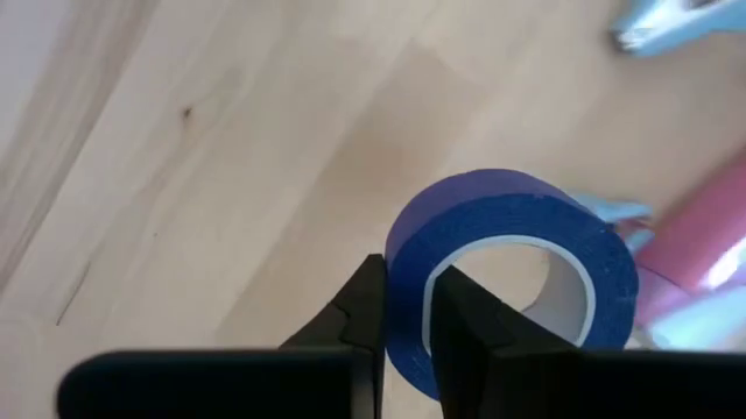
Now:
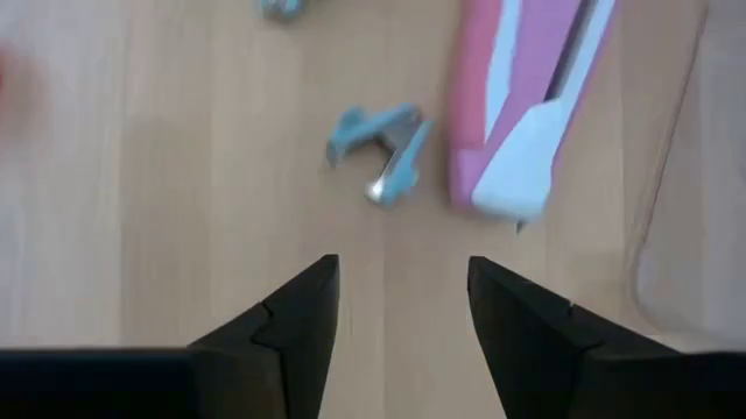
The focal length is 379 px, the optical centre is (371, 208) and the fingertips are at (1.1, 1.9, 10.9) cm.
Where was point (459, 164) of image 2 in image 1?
[659, 292]
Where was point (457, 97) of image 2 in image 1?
[680, 228]
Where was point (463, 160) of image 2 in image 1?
[667, 294]
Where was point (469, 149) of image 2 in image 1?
[680, 288]
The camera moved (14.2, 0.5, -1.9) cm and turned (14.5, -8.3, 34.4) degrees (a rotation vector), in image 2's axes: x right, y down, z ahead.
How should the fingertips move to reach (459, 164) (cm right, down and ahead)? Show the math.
In image 1: (659, 292)
Lens distortion: small
Corrected for the turn = (659, 292) rotated by (-14.5, 8.3, -34.4) degrees = (793, 178)
Shift in x = 793 - 459 = 334 px
Pixels from centre = 793 - 371 = 422 px
Depth = (focal length * move right - pixels from centre * move ahead) / shift = (379 * 14.2 - 422 * (-1.9)) / 334 = (5381.8 - (-801.8)) / 334 = 6183.6 / 334 = 18.5 cm
Right of the camera = (x - centre x) * depth / focal length = (459 - 371) * 18.5 / 379 = 4.3 cm
Down from the camera = (y - centre y) * depth / focal length = (164 - 208) * 18.5 / 379 = -2.1 cm
From the fingertips = (right, down, depth) - fingertips = (4.3, -2.1, 18.5) - (1.1, 1.9, 10.9) = (3.2, -4.0, 7.6) cm
Is that point where the fingertips would close? no
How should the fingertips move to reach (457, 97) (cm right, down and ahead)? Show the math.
In image 1: (680, 228)
Lens distortion: small
Corrected for the turn = (680, 228) rotated by (-14.5, 8.3, -34.4) degrees = (753, 109)
Shift in x = 753 - 457 = 296 px
Pixels from centre = 753 - 371 = 382 px
Depth = (focal length * move right - pixels from centre * move ahead) / shift = (379 * 14.2 - 382 * (-1.9)) / 296 = (5381.8 - (-725.8)) / 296 = 6107.6 / 296 = 20.6 cm
Right of the camera = (x - centre x) * depth / focal length = (457 - 371) * 20.6 / 379 = 4.7 cm
Down from the camera = (y - centre y) * depth / focal length = (97 - 208) * 20.6 / 379 = -6.0 cm
From the fingertips = (right, down, depth) - fingertips = (4.7, -6.0, 20.6) - (1.1, 1.9, 10.9) = (3.6, -7.9, 9.7) cm
Is that point where the fingertips would close? no
